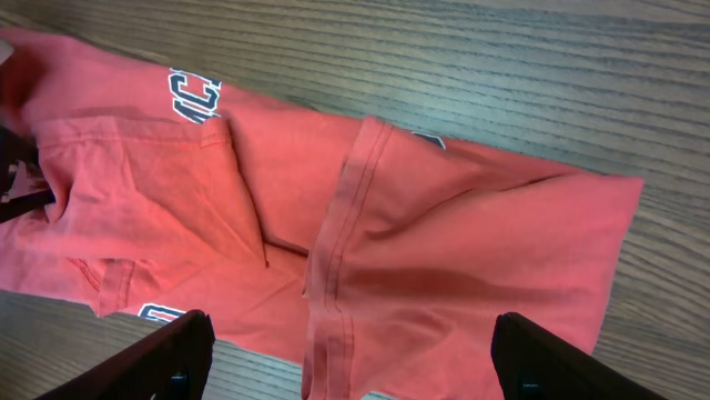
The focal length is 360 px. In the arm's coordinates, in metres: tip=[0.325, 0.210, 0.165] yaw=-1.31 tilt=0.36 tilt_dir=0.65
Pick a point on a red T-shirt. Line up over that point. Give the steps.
Red T-shirt: at (353, 235)
Going straight down, the gripper lands at: (385, 227)
Offset right in the picture ≈ -0.022 m
Offset up in the picture ≈ -0.005 m
Picture right, in the arm's axes = (cos(yaw), sin(yaw)) = (cos(-1.31), sin(-1.31)) = (0.258, -0.966)
Picture up, in the arm's axes = (-sin(yaw), cos(yaw)) = (0.966, 0.258)
Move = offset right * picture right + offset up * picture up = -0.022 * (0.258, -0.966) + (-0.005) * (0.966, 0.258) = (-0.011, 0.020) m
New position = tip + move = (0.325, 0.210) + (-0.011, 0.020) = (0.314, 0.230) m
Length of the move = sqrt((-0.011)^2 + 0.020^2) = 0.023 m
Lined up before the move (within 0.02 m)? 0.023 >= 0.02, so no
